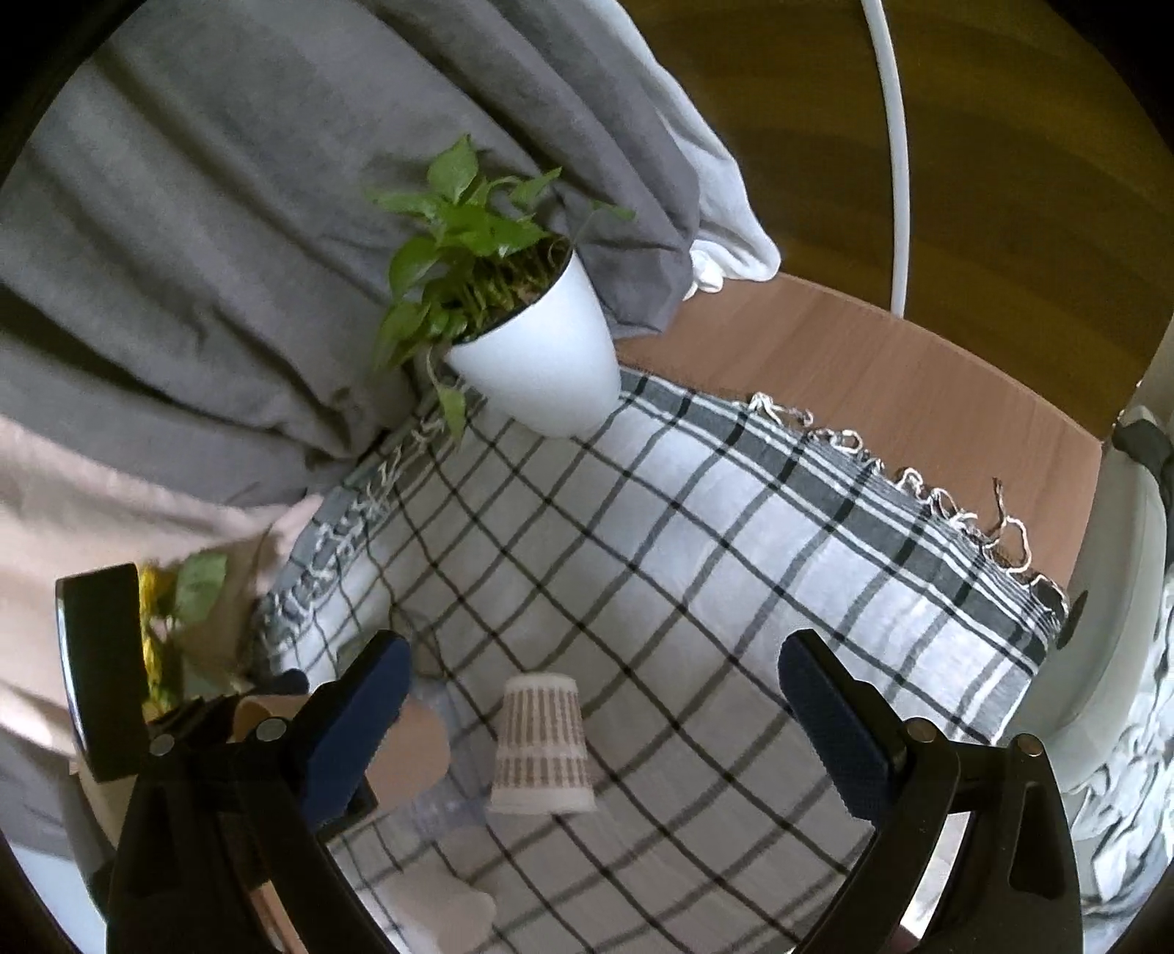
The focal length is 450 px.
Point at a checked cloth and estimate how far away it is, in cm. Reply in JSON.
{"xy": [650, 561], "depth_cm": 34.0}
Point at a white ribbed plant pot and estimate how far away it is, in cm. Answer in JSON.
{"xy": [548, 369], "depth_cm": 34.4}
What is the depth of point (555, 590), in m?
0.363
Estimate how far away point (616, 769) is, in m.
0.277
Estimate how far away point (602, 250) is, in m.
0.408
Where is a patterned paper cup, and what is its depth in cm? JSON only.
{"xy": [540, 776], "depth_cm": 23.5}
